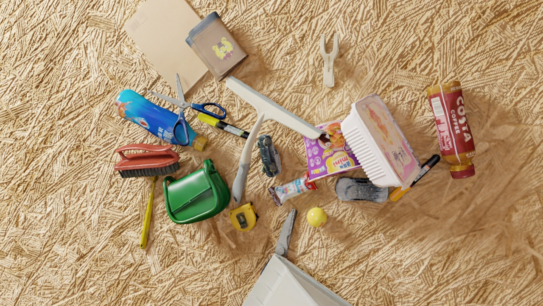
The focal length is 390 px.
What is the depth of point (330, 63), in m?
0.740
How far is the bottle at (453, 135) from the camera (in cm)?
71.0
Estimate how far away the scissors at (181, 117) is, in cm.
81.5
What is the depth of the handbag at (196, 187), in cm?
84.1
